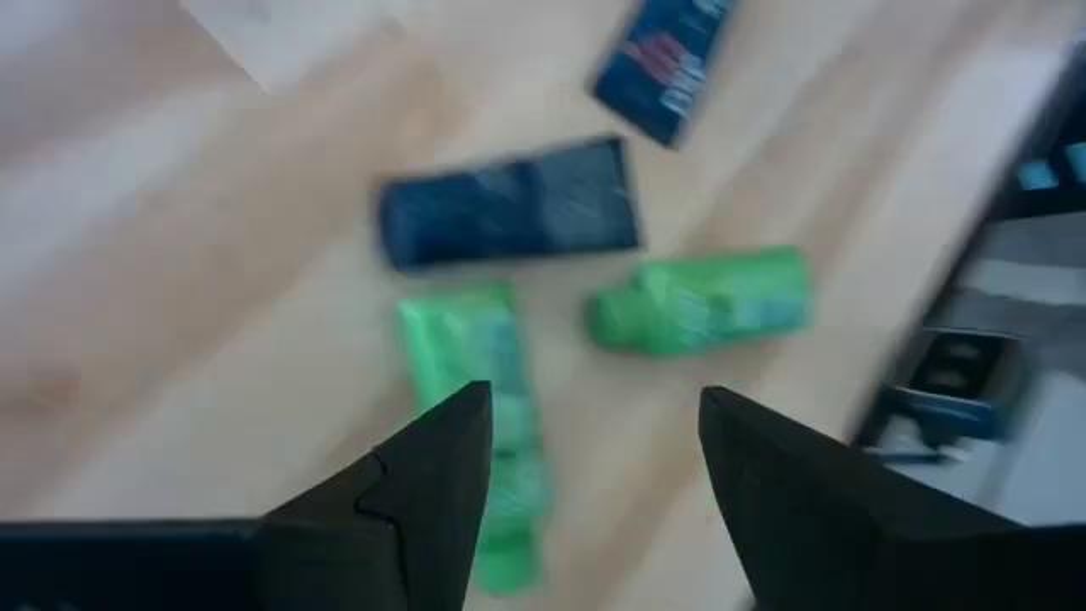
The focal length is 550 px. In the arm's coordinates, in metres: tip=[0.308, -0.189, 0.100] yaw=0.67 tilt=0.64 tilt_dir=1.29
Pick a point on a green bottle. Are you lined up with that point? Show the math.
Green bottle: at (703, 304)
Going straight down, the gripper lands at: (473, 375)
Error right in the picture ≈ 0.087 m
Error up in the picture ≈ 0.021 m
Picture right, in the arm's axes = (cos(yaw), sin(yaw)) = (cos(0.67), sin(0.67)) = (0.784, 0.621)
Picture up, in the arm's axes = (-sin(yaw), cos(yaw)) = (-0.621, 0.784)
Move = error right × picture right + error up × picture up = 0.087 × (0.784, 0.621) + 0.021 × (-0.621, 0.784) = (0.055, 0.070) m
New position = tip + move = (0.308, -0.189) + (0.055, 0.070) = (0.363, -0.119) m
Length of the move = √(0.055² + 0.070²) = 0.089 m
Lined up (within 0.02 m)? 0.089 ≥ 0.02, so no
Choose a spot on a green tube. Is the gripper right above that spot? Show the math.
Green tube: at (459, 325)
Going straight down, the gripper lands at: (473, 375)
Error right in the picture ≈ -0.005 m
Error up in the picture ≈ 0.015 m
Picture right, in the arm's axes = (cos(yaw), sin(yaw)) = (cos(0.67), sin(0.67)) = (0.784, 0.621)
Picture up, in the arm's axes = (-sin(yaw), cos(yaw)) = (-0.621, 0.784)
Move = error right × picture right + error up × picture up = -0.005 × (0.784, 0.621) + 0.015 × (-0.621, 0.784) = (-0.013, 0.009) m
New position = tip + move = (0.308, -0.189) + (-0.013, 0.009) = (0.295, -0.180) m
Length of the move = √((-0.013)² + 0.009²) = 0.016 m
Lined up (within 0.02 m)? 0.016 < 0.02, so yes
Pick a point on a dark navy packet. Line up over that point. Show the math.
Dark navy packet: at (540, 204)
Going straight down, the gripper lands at: (473, 375)
Error right in the picture ≈ 0.023 m
Error up in the picture ≈ 0.053 m
Picture right, in the arm's axes = (cos(yaw), sin(yaw)) = (cos(0.67), sin(0.67)) = (0.784, 0.621)
Picture up, in the arm's axes = (-sin(yaw), cos(yaw)) = (-0.621, 0.784)
Move = error right × picture right + error up × picture up = 0.023 × (0.784, 0.621) + 0.053 × (-0.621, 0.784) = (-0.015, 0.056) m
New position = tip + move = (0.308, -0.189) + (-0.015, 0.056) = (0.293, -0.133) m
Length of the move = √((-0.015)² + 0.056²) = 0.058 m
Lined up before moving (within 0.02 m)? 0.058 ≥ 0.02, so no
